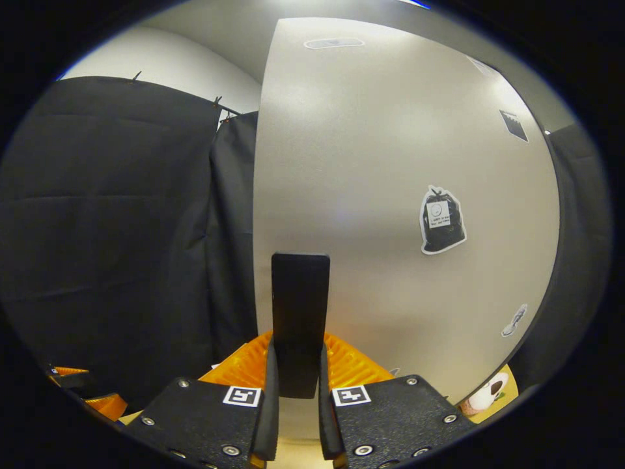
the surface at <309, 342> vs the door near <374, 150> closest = The surface at <309, 342>.
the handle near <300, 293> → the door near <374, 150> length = 0.151 meters.
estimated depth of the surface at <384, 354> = 0.173 meters.
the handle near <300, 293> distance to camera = 0.117 meters.
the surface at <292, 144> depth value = 0.182 meters.
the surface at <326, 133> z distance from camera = 0.176 meters.
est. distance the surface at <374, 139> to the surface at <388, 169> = 0.036 meters.
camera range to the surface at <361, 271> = 0.175 meters.
